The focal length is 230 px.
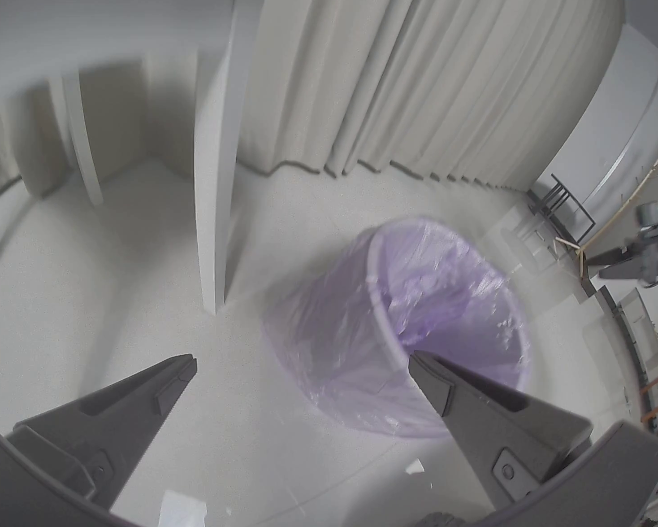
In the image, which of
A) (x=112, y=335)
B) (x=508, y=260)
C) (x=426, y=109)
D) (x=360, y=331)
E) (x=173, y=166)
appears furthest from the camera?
(x=508, y=260)

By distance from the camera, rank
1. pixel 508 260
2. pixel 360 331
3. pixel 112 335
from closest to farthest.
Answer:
pixel 360 331
pixel 112 335
pixel 508 260

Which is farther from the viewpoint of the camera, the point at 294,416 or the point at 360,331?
the point at 294,416

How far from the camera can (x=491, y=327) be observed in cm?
25.5

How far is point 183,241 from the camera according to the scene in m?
0.40

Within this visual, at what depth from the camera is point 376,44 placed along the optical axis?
405mm

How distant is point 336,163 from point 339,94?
20.8cm

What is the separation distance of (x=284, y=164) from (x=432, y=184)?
2.526 ft

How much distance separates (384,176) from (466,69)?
52.5cm

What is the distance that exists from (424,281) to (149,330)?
409mm

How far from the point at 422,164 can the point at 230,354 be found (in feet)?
3.23

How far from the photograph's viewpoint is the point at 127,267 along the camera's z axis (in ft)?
1.03

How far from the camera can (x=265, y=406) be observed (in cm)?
30.2

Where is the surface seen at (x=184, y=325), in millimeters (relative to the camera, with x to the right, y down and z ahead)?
(-220, 102, 313)

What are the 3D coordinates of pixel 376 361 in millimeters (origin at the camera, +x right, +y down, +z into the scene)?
(36, 73, 168)

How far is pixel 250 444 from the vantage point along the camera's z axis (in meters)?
0.26

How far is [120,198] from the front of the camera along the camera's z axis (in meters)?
0.38

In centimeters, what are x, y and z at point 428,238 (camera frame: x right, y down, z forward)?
(13.0, -3.1, 29.3)

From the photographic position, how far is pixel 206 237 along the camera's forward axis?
21.3 cm

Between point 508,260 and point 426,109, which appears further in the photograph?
point 508,260

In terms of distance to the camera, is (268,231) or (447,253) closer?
(447,253)

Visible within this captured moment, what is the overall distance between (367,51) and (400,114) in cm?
30.0

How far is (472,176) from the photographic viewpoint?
1.28 metres
